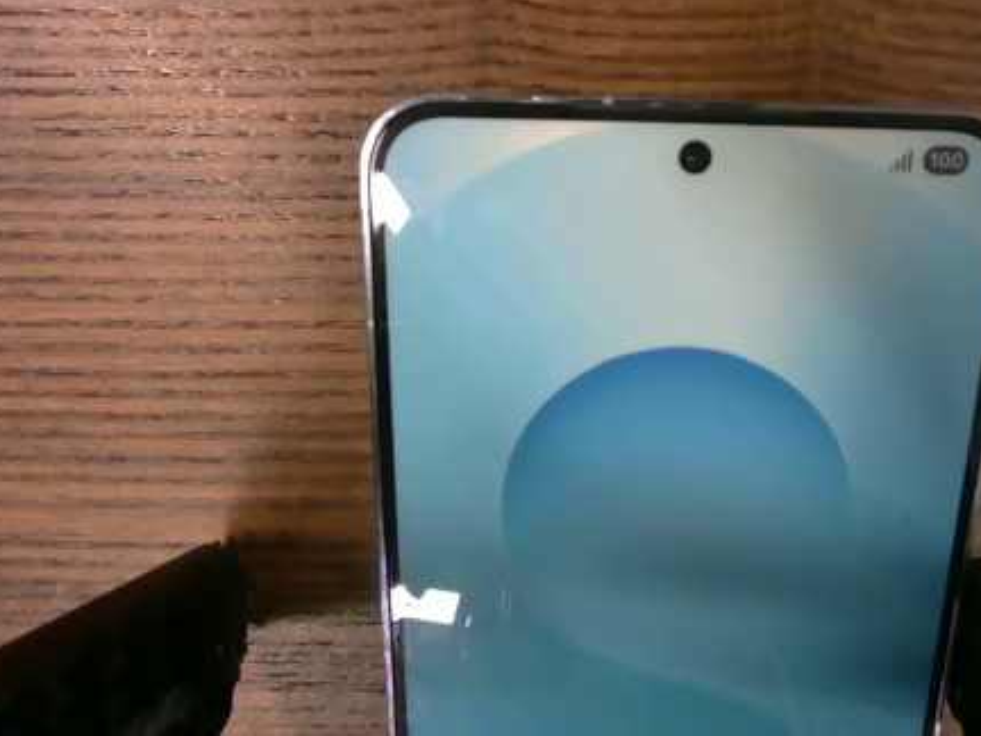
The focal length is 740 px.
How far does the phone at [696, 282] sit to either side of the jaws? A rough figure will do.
1cm right
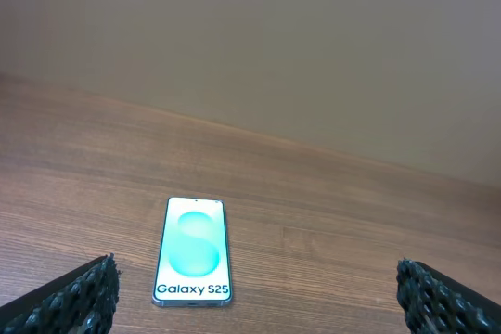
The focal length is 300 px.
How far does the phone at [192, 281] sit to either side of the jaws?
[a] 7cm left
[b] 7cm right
a
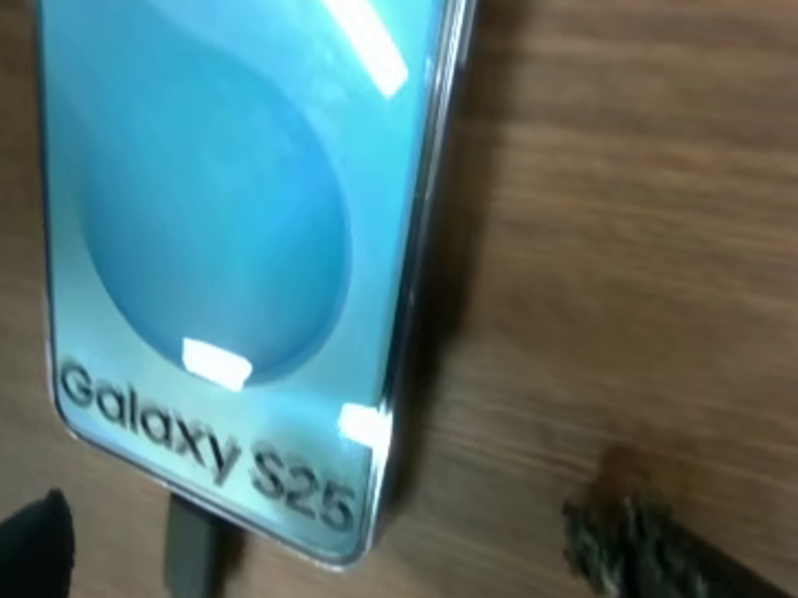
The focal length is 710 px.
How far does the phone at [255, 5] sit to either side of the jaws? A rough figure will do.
1cm left
